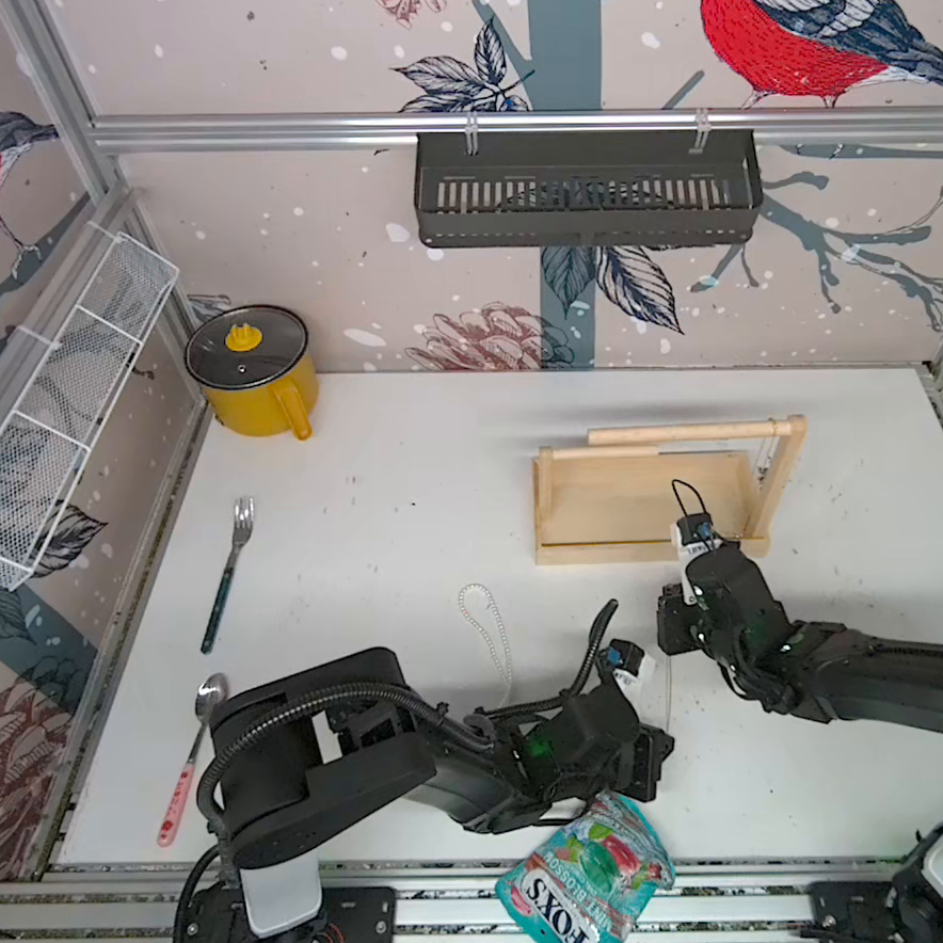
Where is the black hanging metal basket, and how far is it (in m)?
(520, 190), 1.077 m
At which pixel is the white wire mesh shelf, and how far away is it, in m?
(4, 515), 0.801 m
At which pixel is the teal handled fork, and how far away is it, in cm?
(244, 508), 105.5 cm
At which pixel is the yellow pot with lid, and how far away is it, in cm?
(256, 368), 107.7 cm
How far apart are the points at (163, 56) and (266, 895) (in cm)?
87.4
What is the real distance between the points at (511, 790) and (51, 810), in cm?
59.5
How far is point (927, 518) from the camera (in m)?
1.06
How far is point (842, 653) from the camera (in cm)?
63.5
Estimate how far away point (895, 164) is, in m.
1.01
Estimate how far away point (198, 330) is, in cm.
115.7
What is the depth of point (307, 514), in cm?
105.7
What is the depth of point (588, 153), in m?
0.96
